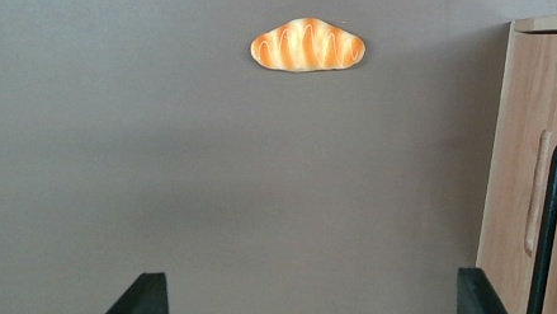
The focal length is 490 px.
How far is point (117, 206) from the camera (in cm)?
64.4
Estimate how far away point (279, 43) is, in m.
0.581
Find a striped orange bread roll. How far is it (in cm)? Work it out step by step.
Pixel: (307, 45)
Opposite edges: (251, 48), (361, 41)
Span in pixels = sqrt((361 - 251)**2 + (48 - 41)**2) = 110 px
True span ~ 13.2 cm
Distance from the camera = focal length * true span / span in pixels = 490 * 13.2 / 110 = 58.8 cm
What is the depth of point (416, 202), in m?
0.634
